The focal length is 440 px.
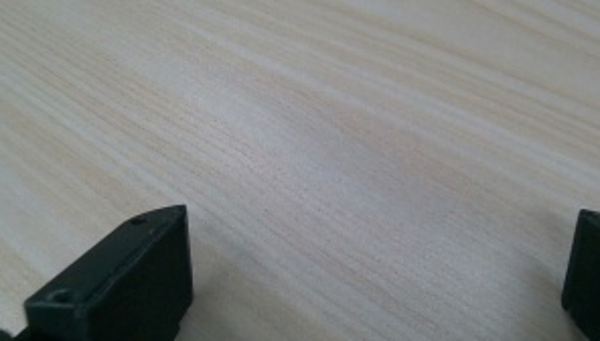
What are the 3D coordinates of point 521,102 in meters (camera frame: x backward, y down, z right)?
(-0.126, -0.020, 0.065)

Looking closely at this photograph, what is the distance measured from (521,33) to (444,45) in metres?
0.026

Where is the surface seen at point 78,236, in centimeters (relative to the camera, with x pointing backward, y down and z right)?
(-11.3, 1.7, -5.5)

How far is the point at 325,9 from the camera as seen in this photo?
151 millimetres

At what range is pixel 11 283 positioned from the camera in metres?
0.108

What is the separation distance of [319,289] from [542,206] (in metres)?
0.061

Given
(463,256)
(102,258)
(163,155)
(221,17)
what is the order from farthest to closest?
(221,17) → (163,155) → (463,256) → (102,258)

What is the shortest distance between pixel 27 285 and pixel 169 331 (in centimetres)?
5.0

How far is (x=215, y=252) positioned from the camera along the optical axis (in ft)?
0.356

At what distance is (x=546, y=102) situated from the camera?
125mm

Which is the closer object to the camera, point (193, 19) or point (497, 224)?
point (497, 224)

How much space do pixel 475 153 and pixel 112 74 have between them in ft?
0.362

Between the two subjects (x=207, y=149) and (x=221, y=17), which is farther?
(x=221, y=17)

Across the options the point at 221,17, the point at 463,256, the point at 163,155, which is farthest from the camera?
the point at 221,17

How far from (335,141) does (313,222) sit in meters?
0.025

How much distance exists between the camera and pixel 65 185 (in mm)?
121

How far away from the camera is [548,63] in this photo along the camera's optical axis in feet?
0.434

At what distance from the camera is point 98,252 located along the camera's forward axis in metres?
0.068

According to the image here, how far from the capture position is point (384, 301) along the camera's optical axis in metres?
0.099

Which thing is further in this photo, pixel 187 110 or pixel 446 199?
pixel 187 110

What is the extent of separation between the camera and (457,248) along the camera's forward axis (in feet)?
0.342

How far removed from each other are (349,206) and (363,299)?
0.079 ft

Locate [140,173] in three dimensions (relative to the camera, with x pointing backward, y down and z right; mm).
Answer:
(-122, 1, -42)
